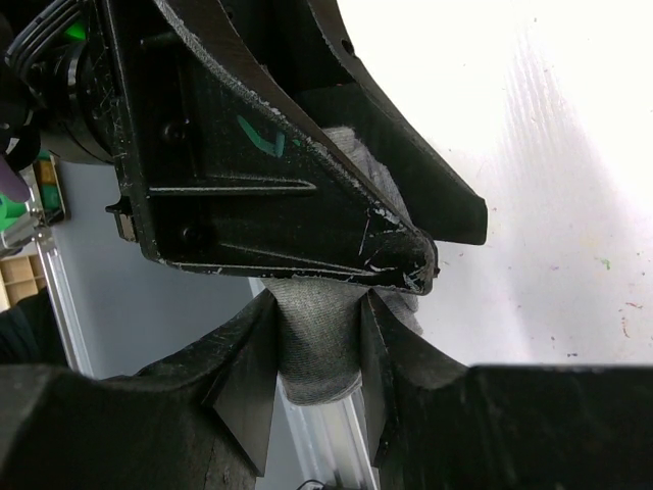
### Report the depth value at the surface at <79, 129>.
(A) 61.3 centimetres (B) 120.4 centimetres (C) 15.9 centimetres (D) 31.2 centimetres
C

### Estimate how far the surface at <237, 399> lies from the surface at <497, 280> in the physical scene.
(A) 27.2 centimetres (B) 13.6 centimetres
A

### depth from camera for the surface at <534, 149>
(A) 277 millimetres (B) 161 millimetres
A

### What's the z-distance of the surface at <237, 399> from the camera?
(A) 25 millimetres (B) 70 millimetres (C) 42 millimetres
B

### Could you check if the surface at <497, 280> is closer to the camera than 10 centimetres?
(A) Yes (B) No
B

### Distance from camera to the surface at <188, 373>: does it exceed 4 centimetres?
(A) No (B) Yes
B

